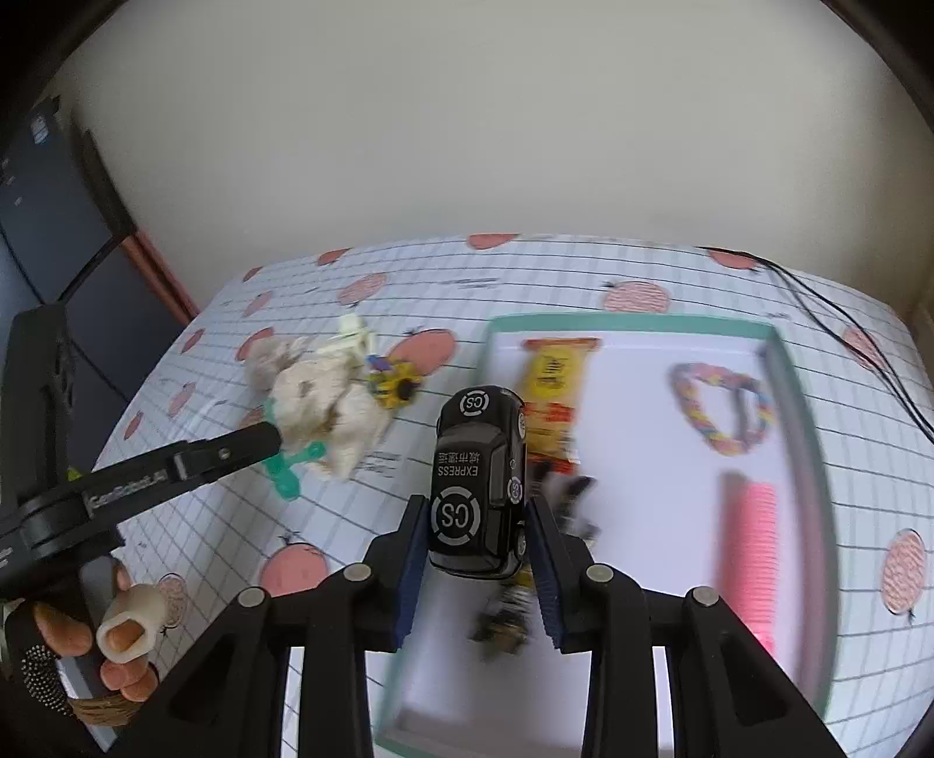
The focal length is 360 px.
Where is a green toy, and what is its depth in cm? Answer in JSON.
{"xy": [289, 478], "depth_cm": 17.7}
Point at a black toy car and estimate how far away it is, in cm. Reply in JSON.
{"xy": [476, 467], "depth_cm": 11.5}
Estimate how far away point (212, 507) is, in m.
0.274
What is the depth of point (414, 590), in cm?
8.5
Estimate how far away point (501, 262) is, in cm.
37.4
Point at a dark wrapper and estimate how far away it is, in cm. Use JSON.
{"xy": [508, 618], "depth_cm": 16.3}
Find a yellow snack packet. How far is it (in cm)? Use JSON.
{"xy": [552, 379], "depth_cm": 22.2}
